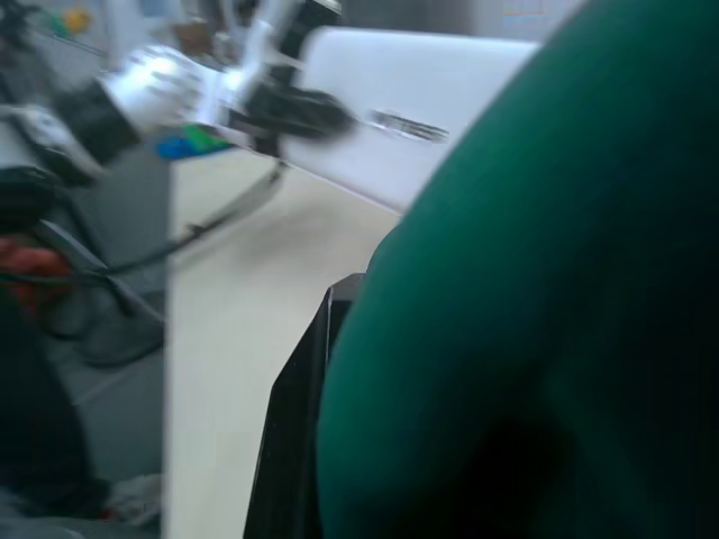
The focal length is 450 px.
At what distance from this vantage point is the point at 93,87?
1.058 ft

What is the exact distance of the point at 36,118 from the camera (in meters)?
0.308

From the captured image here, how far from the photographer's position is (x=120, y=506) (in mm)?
825

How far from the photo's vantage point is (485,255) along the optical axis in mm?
56

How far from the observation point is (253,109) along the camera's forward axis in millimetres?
283

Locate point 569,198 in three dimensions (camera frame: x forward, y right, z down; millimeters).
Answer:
(58, 28, -9)

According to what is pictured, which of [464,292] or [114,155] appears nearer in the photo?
[464,292]

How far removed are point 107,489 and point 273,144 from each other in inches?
33.55

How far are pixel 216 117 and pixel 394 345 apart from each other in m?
0.310

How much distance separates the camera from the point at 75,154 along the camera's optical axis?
32.0 cm

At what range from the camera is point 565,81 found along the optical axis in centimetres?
5.9

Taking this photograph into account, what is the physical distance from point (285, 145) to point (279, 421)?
0.842 feet

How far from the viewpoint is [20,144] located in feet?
0.991

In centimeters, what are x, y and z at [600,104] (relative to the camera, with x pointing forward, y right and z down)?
(5.8, 3.3, -2.2)

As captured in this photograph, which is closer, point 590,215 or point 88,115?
point 590,215

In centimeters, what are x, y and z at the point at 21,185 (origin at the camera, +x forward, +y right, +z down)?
(30.1, -22.8, -5.7)

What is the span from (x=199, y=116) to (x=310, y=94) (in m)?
0.117

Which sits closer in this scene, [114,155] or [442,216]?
[442,216]

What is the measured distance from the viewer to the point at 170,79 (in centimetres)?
32.2
